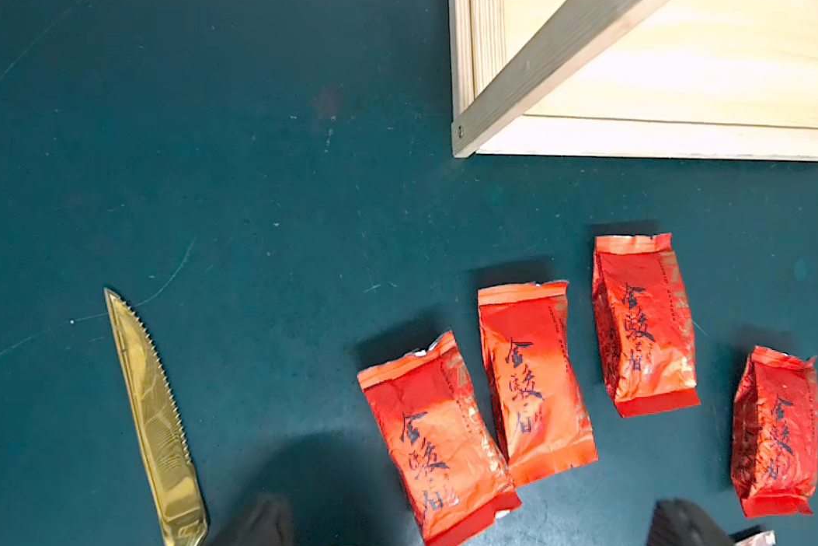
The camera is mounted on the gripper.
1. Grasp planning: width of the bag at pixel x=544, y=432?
Roughly 48 millimetres.
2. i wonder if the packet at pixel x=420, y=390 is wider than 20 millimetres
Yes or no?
yes
